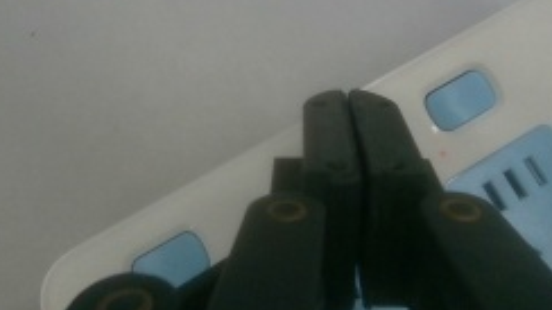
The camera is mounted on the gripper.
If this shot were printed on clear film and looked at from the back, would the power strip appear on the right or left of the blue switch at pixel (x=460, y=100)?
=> left
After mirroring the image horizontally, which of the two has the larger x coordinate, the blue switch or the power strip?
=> the blue switch
